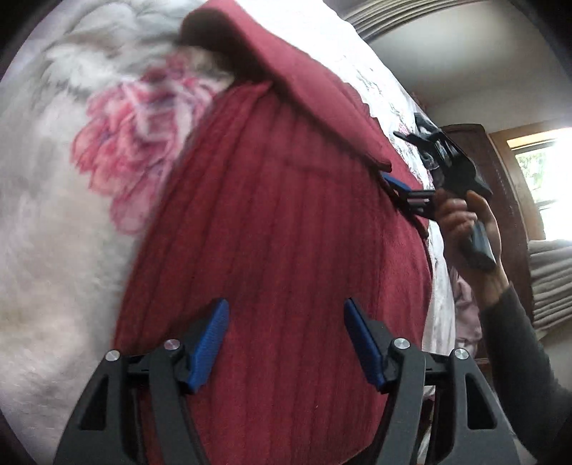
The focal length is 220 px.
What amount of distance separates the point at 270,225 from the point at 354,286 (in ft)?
0.34

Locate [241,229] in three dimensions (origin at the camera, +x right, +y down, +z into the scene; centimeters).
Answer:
(-2.6, -0.8, 12.6)

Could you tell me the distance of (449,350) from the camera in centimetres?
53.4

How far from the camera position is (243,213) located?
0.13 metres

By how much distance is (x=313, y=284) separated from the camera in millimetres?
156

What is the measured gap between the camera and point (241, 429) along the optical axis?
96mm

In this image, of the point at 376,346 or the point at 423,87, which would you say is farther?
the point at 423,87

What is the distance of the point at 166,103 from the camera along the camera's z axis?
9.5 cm

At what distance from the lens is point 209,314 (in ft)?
0.30

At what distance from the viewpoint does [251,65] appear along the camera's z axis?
148mm

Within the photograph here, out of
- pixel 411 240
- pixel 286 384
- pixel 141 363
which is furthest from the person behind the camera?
pixel 411 240

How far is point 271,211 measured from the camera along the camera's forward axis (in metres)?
0.14

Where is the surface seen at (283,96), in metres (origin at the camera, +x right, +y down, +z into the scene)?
(-0.003, -0.141, 0.176)

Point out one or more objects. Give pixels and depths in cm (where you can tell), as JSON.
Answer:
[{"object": "dark red knit sweater", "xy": [286, 229], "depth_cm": 14.8}, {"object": "pink garment", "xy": [464, 308], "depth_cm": 61.9}, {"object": "sleeve", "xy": [307, 89], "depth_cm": 19.7}, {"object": "window", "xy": [543, 172]}, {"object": "dark wooden cabinet", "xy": [507, 186]}, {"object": "floral white bedspread", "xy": [72, 200]}]

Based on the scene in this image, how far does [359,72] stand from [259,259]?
71.5 cm

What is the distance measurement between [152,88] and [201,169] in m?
0.07

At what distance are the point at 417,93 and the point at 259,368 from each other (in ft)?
7.77

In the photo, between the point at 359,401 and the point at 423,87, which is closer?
the point at 359,401
